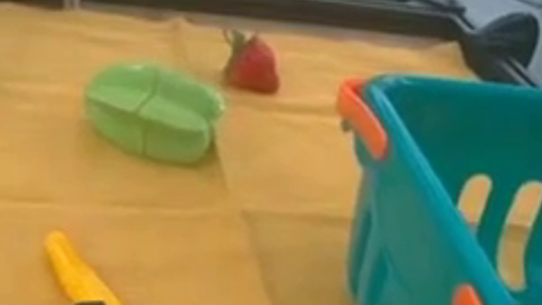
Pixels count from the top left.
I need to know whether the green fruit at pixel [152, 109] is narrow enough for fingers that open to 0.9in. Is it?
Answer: No.
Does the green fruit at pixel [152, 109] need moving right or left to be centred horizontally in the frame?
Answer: right
